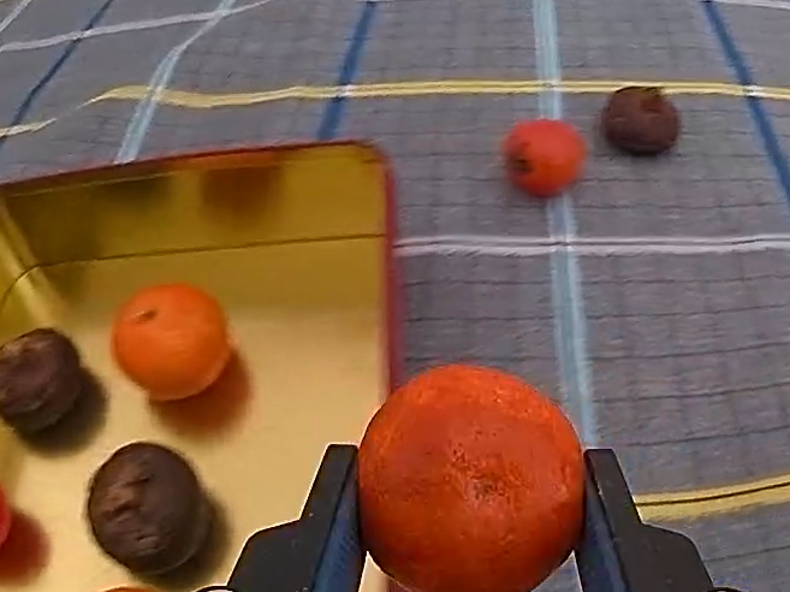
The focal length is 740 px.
Imagine walking toward the camera from a point far beyond both objects along its line of sight. Which would you reach second, the small red fruit at (545, 155) or the orange mandarin at (470, 484)?
the orange mandarin
Which way, right or left, should the dark brown fruit at (641, 119) be pushed, as seen from the camera, to bring it to the middle of the picture?
left
If this picture were rotated 180 degrees, would the dark brown fruit at (641, 119) end up to the right or left of the orange mandarin at (470, 484)?
left
Someone ordered these by distance from the lens, farthest first: the small red fruit at (545, 155), then the orange mandarin at (470, 484). Is that wrong or correct?
correct
If a curtain were drawn across the photo starting from the right edge, would the small red fruit at (545, 155) be hidden before the centre is?
yes
Is it false that the gold tin at (176, 212) sits right of the photo's centre?
yes
